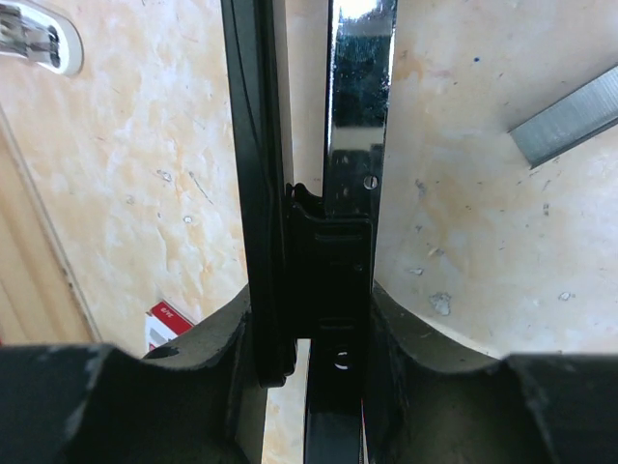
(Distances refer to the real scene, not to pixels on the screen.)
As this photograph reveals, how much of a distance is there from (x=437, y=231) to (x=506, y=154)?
33 mm

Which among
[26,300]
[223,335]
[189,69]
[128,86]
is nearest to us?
[223,335]

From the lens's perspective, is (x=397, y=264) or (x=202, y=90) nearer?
(x=397, y=264)

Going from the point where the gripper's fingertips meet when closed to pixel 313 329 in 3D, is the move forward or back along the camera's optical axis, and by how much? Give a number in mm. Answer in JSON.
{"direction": "back", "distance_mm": 46}

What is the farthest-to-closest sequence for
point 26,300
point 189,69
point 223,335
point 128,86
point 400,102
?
point 26,300
point 128,86
point 189,69
point 400,102
point 223,335

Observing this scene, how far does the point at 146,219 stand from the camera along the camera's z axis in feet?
0.70

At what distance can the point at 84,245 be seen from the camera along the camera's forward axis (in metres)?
0.26

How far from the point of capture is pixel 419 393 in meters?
0.05

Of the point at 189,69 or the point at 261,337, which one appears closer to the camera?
the point at 261,337

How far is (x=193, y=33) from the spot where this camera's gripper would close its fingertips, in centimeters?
11.4

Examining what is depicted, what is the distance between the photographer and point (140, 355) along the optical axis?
27.1 centimetres

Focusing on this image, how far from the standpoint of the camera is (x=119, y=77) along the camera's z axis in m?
0.19

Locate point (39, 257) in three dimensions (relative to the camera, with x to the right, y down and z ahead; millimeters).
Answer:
(-196, 18, 266)

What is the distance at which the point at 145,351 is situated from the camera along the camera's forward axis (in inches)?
10.45

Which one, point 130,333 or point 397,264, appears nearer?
point 397,264

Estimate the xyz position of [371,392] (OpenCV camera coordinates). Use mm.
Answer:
(16, 44, 103)

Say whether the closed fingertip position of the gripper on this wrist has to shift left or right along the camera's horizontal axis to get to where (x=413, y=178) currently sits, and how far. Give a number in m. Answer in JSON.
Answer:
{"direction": "right", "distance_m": 0.033}

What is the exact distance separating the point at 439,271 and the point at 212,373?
0.10 metres

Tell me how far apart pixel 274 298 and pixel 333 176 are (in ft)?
0.11

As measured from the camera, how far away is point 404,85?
120mm

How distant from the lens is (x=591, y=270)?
110 millimetres

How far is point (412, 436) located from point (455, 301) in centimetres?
7.7

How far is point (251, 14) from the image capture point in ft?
0.23

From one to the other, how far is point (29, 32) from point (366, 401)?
0.24 meters

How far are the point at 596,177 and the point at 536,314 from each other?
0.152 feet

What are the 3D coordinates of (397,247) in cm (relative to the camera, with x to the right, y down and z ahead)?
(3.1, 0.6, 14.0)

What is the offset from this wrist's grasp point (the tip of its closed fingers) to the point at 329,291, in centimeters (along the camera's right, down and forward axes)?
(0.3, -0.4, -4.9)
